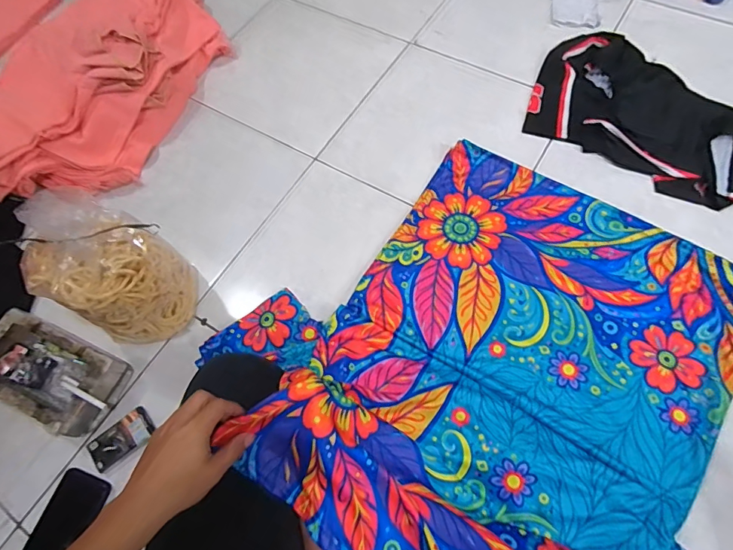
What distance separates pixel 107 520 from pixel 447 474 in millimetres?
414

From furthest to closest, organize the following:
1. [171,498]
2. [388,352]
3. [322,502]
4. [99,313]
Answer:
1. [388,352]
2. [99,313]
3. [322,502]
4. [171,498]

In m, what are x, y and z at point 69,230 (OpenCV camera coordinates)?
(-0.392, -0.059, 0.562)

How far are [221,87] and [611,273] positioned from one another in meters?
0.918

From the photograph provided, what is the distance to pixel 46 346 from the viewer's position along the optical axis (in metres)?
0.746

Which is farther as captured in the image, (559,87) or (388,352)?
(559,87)

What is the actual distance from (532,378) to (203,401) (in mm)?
498

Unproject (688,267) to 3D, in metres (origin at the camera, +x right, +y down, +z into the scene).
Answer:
(0.556, -0.014, 0.765)

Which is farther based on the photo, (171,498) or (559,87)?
(559,87)

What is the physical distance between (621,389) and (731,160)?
526 millimetres

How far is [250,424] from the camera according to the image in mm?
519

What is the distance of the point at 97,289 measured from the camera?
22.97 inches

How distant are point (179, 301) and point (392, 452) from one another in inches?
16.68

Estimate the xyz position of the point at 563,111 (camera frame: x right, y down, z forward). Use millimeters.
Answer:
(410, -340, 914)

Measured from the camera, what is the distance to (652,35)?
102.3 centimetres

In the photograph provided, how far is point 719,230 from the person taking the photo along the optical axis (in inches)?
31.59

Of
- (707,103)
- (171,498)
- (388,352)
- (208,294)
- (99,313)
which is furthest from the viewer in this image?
(707,103)

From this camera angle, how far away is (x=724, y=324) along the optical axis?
72.0cm

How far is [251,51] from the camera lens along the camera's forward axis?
1031 millimetres

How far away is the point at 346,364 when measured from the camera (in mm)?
687

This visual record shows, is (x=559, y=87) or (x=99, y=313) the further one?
(x=559, y=87)

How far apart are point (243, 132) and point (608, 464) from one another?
2.966 feet

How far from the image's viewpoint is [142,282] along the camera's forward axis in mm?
621
